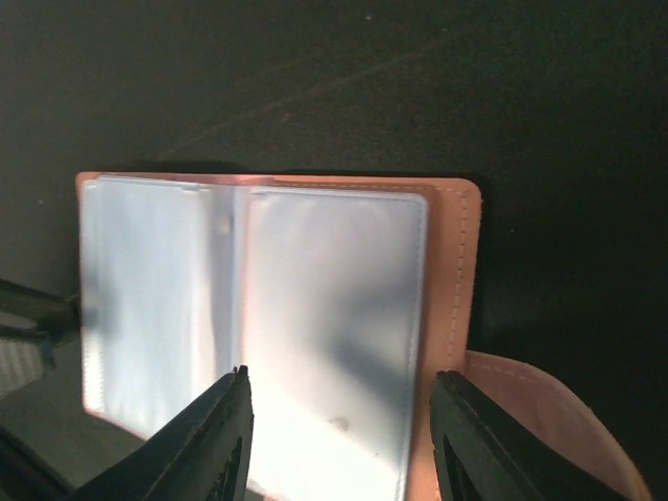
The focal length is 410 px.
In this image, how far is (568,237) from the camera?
8.8 centimetres

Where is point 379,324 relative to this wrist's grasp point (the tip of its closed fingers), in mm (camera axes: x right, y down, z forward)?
(10, -15, 8)

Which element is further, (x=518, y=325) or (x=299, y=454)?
(x=299, y=454)

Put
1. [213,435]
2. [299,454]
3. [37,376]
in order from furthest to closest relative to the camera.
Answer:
[37,376] → [299,454] → [213,435]

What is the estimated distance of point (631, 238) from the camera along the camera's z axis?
8.2 cm

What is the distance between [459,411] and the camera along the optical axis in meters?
0.08

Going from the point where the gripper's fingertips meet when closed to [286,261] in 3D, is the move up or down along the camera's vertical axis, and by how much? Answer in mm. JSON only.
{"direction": "up", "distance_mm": 31}

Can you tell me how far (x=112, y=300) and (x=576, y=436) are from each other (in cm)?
15.2

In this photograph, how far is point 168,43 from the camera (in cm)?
14.4

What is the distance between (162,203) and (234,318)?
4.5cm

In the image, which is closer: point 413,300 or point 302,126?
point 413,300

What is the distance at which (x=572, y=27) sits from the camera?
0.08 m

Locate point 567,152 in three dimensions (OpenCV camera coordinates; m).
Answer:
(0.051, -0.021, 0.087)

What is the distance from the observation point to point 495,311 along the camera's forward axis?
0.315ft

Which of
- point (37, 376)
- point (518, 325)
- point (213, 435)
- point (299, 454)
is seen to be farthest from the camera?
point (37, 376)

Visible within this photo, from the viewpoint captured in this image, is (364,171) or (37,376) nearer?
(364,171)

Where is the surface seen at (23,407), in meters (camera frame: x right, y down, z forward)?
(-0.168, 0.085, 0.221)

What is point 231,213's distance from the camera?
0.407 feet

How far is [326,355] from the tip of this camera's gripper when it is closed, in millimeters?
17

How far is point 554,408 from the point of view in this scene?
90 mm

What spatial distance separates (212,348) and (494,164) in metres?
0.10

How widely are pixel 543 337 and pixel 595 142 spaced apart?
0.142ft

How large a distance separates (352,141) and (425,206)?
29mm

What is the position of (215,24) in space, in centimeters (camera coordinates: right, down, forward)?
(-3.7, -7.4, 13.2)

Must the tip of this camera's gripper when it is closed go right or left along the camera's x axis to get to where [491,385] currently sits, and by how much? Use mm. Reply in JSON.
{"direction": "right", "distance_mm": 36}

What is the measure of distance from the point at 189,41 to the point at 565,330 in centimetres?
14.3

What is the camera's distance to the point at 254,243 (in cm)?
12.1
